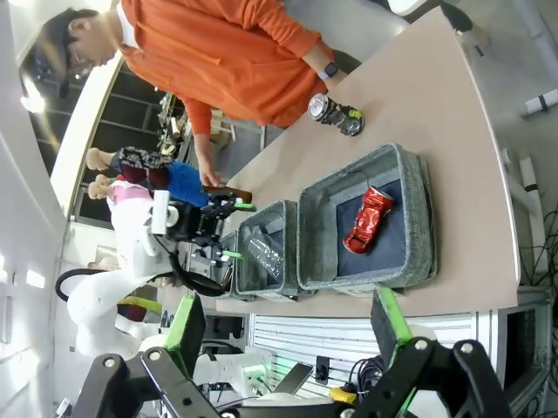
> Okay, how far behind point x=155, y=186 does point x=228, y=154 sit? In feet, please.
5.1
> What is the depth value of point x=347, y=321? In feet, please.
2.6
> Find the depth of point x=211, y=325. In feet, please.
8.9
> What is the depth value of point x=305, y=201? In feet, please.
2.3
